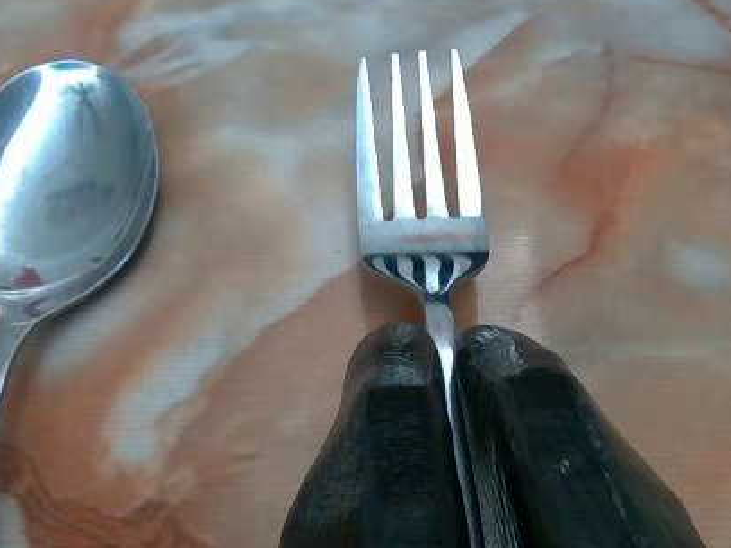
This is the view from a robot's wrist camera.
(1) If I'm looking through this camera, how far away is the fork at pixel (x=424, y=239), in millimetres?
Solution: about 138 millimetres
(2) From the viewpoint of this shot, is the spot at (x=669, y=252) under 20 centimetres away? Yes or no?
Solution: yes
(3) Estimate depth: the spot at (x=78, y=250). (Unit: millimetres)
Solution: about 132 millimetres
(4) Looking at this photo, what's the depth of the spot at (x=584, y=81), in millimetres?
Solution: about 180 millimetres
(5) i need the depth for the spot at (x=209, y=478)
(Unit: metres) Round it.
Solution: about 0.11 metres
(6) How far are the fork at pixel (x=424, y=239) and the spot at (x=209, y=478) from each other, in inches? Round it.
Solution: about 2 inches
